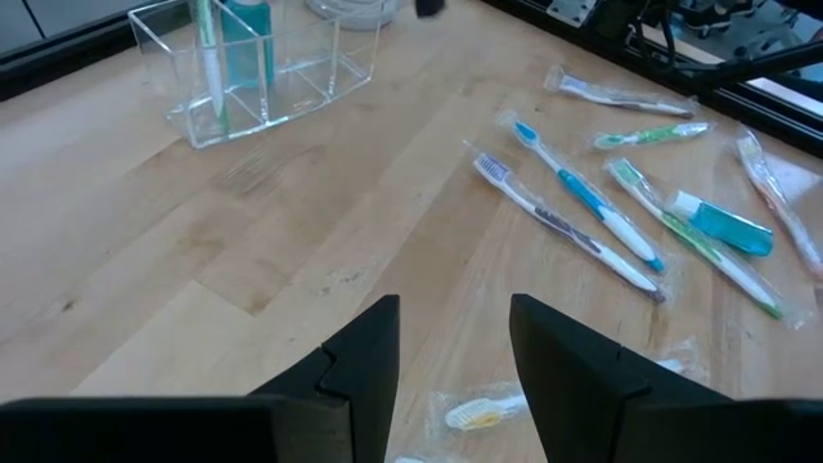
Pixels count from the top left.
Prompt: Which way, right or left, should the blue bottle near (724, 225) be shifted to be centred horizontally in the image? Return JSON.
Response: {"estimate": "left"}

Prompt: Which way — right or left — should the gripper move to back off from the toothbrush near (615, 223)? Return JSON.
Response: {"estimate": "left"}

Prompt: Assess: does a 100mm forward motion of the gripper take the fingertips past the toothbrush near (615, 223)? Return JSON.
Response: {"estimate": false}

